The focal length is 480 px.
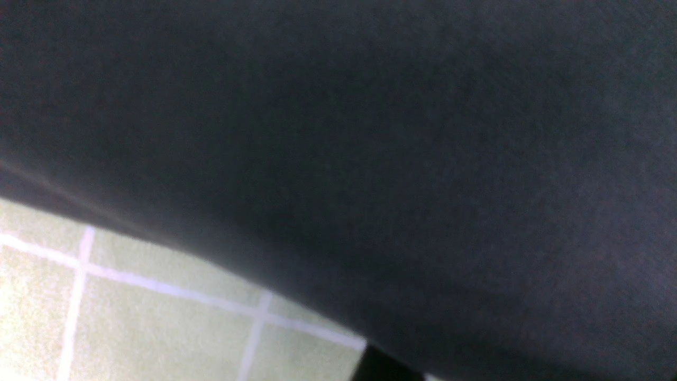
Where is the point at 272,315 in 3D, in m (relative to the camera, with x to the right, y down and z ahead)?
(-0.020, 0.031, 0.129)

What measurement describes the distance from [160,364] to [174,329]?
11 mm

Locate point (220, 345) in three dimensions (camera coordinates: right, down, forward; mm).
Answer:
(-35, 40, 131)

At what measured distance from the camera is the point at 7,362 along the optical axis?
0.440 ft

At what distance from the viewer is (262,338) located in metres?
0.13

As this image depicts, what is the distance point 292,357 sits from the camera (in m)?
0.13

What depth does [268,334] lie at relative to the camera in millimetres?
130

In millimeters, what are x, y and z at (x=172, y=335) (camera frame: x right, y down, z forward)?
(-48, 37, 131)

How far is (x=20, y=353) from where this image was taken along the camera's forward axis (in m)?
0.13

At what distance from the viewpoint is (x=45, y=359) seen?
134 mm

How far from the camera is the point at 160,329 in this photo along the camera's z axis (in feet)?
0.43

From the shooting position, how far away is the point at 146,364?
133 mm

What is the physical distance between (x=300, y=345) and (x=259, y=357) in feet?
0.04

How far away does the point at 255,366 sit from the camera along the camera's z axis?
132 millimetres

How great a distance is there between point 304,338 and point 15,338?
0.263 feet
